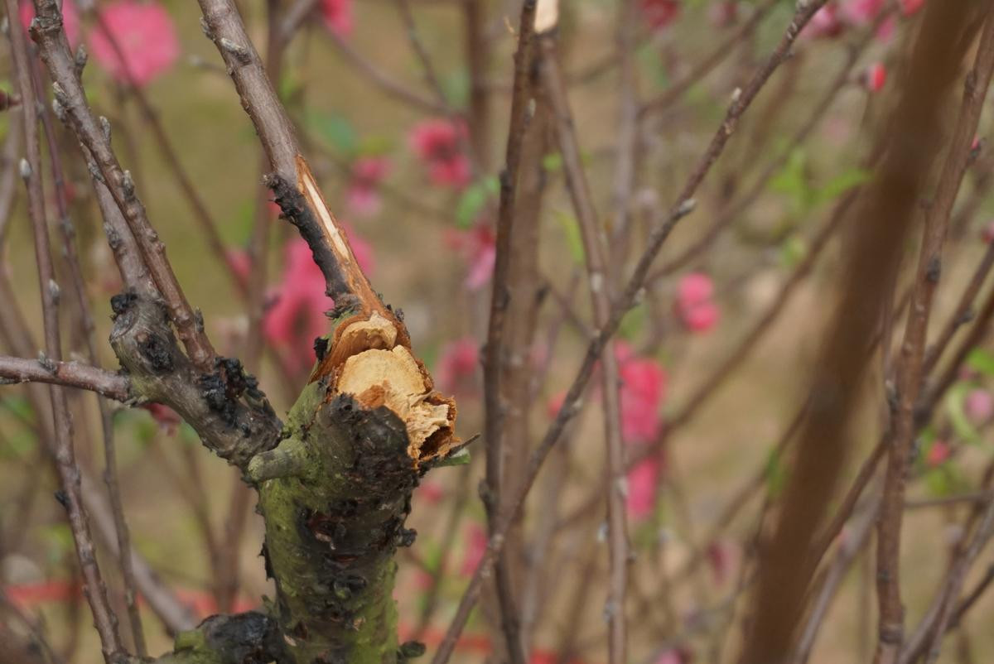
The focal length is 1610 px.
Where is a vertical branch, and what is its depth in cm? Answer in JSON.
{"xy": [90, 356], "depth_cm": 52.6}
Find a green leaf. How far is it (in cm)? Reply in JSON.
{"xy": [794, 181], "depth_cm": 71.2}
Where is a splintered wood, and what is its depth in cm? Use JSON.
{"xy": [393, 384], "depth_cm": 42.3}
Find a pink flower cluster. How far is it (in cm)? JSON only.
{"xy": [640, 424], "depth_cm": 90.2}
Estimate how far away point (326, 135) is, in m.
0.926
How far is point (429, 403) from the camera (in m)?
0.430
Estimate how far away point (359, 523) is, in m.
0.442
